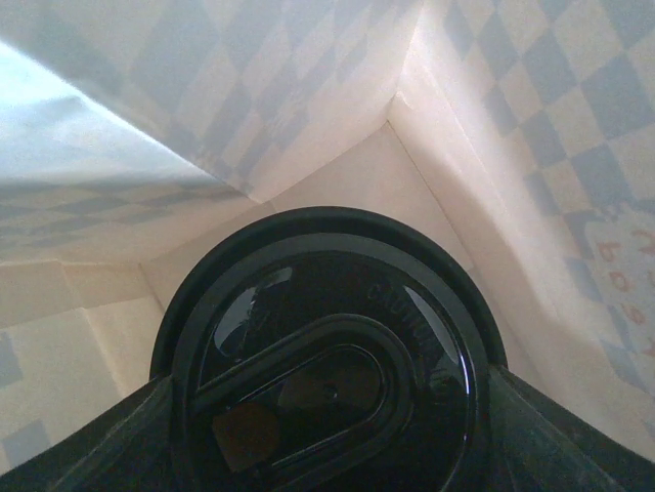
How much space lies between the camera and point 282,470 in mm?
91

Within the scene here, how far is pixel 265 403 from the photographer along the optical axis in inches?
3.67

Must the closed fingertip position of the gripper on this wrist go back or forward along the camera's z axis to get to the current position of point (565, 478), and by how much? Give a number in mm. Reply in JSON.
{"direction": "back", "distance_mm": 32}

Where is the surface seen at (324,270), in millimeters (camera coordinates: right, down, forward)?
(0, 5, 95)

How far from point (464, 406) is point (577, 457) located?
3.1cm

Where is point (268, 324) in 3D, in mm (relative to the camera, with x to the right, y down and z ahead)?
(-13, 18, 94)

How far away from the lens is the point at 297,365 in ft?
0.307

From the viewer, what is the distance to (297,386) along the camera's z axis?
0.094 meters

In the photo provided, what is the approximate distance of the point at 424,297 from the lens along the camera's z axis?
0.094 metres

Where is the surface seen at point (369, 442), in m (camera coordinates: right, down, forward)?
(0.011, 0.045, 0.092)

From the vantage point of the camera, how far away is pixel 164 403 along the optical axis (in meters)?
0.084

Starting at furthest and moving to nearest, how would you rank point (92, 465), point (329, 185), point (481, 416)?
point (329, 185), point (481, 416), point (92, 465)

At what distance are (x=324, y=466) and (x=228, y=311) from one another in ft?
0.137

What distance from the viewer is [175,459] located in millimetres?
87

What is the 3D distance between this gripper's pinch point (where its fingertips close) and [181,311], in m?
0.042

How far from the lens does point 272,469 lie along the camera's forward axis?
91 mm

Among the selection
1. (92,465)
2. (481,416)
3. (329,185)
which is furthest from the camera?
(329,185)

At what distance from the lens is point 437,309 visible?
0.094 meters

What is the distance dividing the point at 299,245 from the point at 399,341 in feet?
0.107

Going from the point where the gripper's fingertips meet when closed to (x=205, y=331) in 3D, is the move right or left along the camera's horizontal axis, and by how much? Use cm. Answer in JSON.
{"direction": "left", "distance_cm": 3.0}

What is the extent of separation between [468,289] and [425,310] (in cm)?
1.6

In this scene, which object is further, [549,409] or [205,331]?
[205,331]

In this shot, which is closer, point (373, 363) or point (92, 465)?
point (92, 465)

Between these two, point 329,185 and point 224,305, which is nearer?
point 224,305

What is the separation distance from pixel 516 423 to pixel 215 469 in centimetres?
6.5

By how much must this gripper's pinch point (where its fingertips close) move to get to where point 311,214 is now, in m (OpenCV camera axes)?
(-0.006, -0.041, 0.005)
